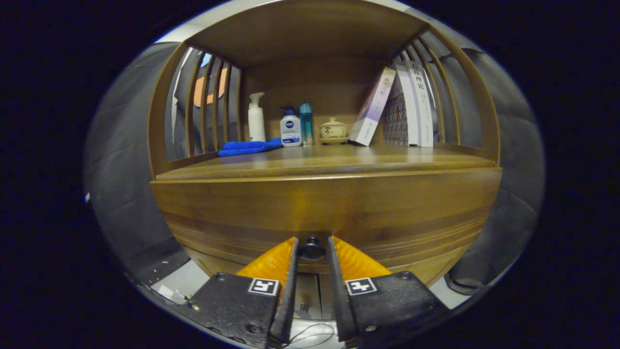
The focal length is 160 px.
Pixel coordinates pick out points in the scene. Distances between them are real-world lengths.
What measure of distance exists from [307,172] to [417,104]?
32.7 centimetres

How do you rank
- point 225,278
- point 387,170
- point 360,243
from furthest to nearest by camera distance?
point 360,243
point 387,170
point 225,278

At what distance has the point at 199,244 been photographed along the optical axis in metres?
0.172

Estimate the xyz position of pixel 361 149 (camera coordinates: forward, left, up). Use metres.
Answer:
(0.252, -0.078, 0.060)

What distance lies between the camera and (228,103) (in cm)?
35.8

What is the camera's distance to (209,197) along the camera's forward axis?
0.143m

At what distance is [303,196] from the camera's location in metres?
0.132

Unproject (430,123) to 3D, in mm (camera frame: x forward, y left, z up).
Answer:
(264, -265, 150)

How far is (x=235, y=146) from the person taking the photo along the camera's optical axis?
347 millimetres

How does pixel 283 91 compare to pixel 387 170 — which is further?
pixel 283 91

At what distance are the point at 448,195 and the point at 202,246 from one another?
0.323m

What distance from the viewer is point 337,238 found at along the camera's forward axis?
13.6 centimetres

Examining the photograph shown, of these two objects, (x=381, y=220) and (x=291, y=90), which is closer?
(x=381, y=220)

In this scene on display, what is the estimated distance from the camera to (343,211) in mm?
133

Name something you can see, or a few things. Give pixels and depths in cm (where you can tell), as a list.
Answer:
- small dark knob (312, 249): 12.9 cm
- bottle marked NIVEA (291, 128): 42.5 cm
- countertop (329, 162)
- white pump bottle (256, 118): 38.4 cm
- lidded cup (333, 131): 38.1 cm
- blue cloth (249, 147): 34.4 cm

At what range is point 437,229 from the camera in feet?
0.437

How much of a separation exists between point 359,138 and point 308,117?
0.603 ft

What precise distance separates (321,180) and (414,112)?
1.030 feet
